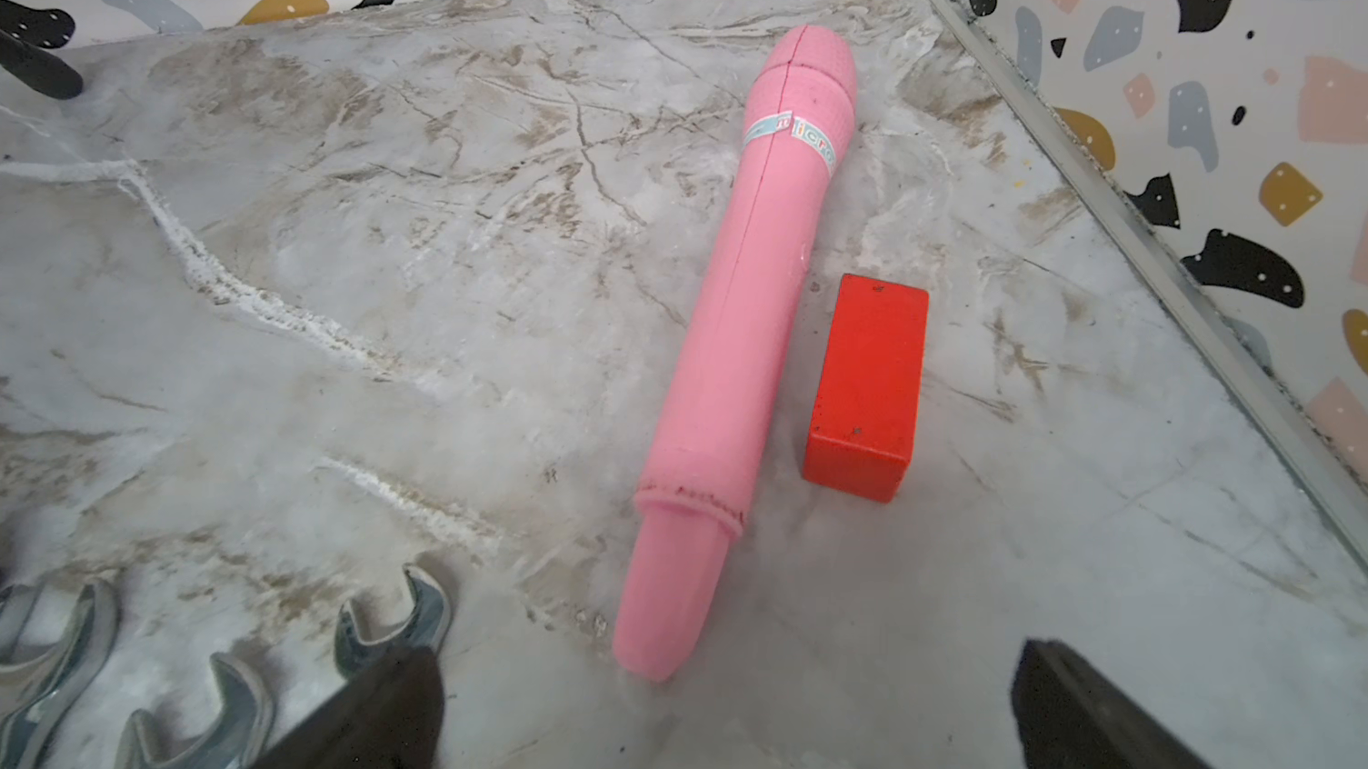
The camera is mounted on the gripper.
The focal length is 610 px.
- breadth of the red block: 28 millimeters
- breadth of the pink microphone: 30 millimeters
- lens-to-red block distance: 175 millimeters
